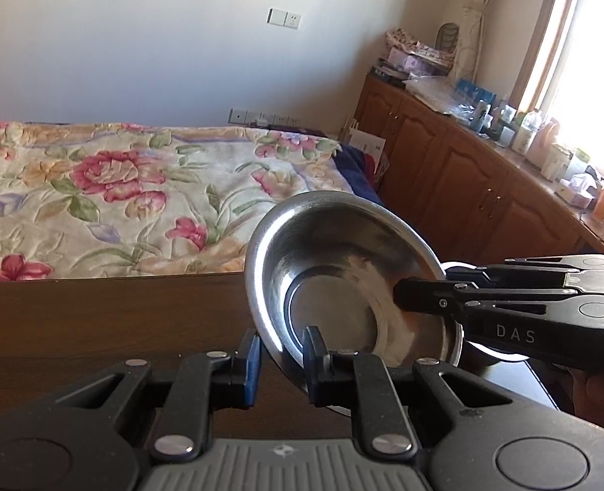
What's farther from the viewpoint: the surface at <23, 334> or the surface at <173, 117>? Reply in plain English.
The surface at <173, 117> sits farther back.

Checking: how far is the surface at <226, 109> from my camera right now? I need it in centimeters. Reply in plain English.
About 193 centimeters.

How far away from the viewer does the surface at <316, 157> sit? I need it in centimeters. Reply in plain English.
128 centimeters or so.

